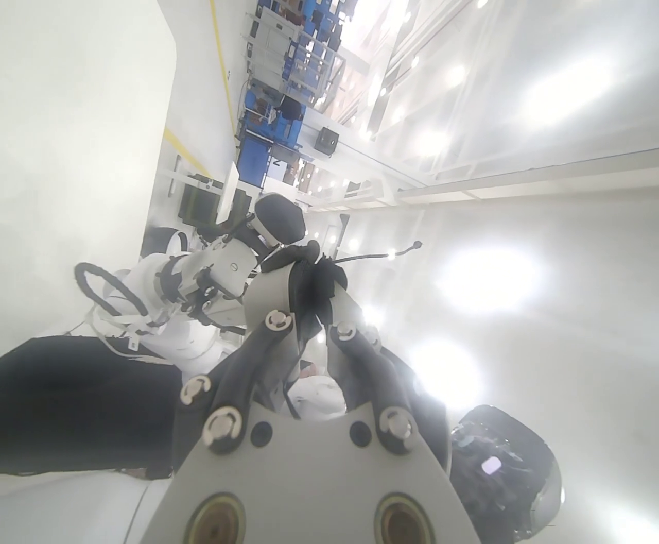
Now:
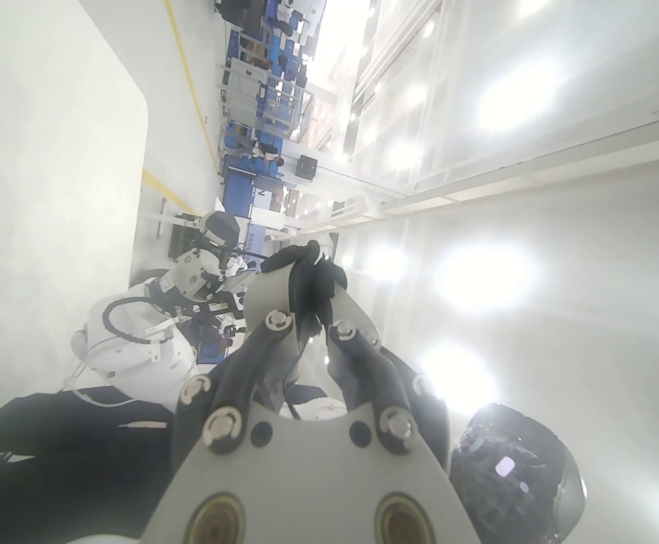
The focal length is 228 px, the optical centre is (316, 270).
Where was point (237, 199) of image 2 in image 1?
[251, 166]
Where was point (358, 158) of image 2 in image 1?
[381, 138]
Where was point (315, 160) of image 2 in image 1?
[336, 135]
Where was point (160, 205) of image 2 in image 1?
[174, 162]
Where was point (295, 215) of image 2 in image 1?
[308, 191]
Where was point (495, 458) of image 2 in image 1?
[482, 456]
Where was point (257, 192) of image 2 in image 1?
[272, 162]
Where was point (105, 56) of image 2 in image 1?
out of view
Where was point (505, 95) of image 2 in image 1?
[552, 88]
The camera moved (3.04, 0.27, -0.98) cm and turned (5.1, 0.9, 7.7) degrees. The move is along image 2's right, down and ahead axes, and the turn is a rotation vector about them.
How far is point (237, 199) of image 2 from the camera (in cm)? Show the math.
Match in image 1: (251, 166)
Lens distortion: small
Corrected for the turn = (251, 166) rotated by (-5.1, -0.9, -7.7) degrees = (238, 199)
Parallax in x = 238 - 237 = 1 px, too small to triangulate
Depth by eye ≈ 572.2 cm
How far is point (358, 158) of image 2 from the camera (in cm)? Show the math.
Match in image 1: (381, 138)
Lens distortion: small
Corrected for the turn = (381, 138) rotated by (-5.1, -0.9, -7.7) degrees = (358, 157)
Parallax in y = 157 - 158 = -1 px, too small to triangulate
Depth by eye ≈ 633.2 cm
